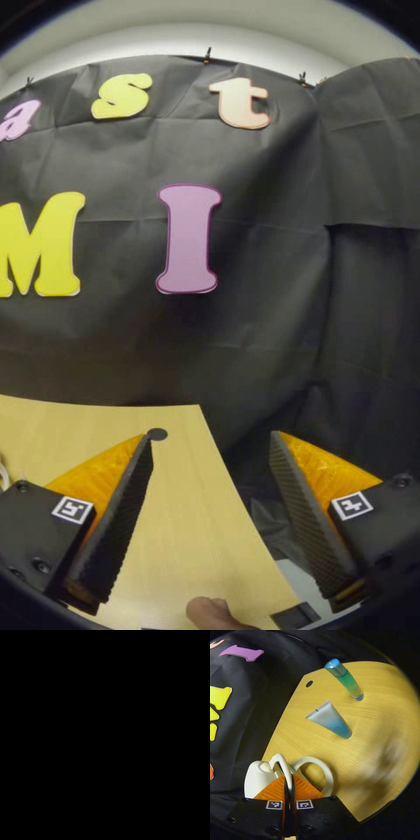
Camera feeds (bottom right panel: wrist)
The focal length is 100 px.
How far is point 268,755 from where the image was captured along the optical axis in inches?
19.03

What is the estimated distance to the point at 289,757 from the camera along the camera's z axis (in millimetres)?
367

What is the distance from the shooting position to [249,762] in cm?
44.7

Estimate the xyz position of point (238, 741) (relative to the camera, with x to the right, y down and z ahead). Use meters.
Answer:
(-0.408, 0.039, 0.372)

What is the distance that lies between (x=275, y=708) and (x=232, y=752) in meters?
0.390

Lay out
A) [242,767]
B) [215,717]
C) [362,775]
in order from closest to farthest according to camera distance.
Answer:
[362,775] → [215,717] → [242,767]

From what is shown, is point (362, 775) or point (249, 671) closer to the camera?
point (362, 775)

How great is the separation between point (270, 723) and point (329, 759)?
395mm

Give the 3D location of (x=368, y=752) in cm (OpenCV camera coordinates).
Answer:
(13.2, 4.4, 19.4)

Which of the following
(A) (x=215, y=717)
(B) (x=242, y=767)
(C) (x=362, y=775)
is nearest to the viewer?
(C) (x=362, y=775)

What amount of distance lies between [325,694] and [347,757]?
283mm

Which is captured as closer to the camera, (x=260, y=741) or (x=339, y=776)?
(x=339, y=776)

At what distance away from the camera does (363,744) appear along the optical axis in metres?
0.210

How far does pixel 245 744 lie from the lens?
40.5 centimetres

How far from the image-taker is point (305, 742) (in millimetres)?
341

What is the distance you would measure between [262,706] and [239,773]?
1.723 ft

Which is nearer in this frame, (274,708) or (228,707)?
(228,707)

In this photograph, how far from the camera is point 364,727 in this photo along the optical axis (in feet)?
0.719

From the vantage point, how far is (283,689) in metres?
0.449

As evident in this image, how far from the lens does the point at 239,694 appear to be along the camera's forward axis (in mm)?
301

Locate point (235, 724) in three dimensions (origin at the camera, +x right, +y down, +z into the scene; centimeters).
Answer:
(-39.3, -6.4, 34.0)

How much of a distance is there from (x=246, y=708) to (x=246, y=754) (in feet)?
1.003

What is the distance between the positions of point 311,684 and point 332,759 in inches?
17.00
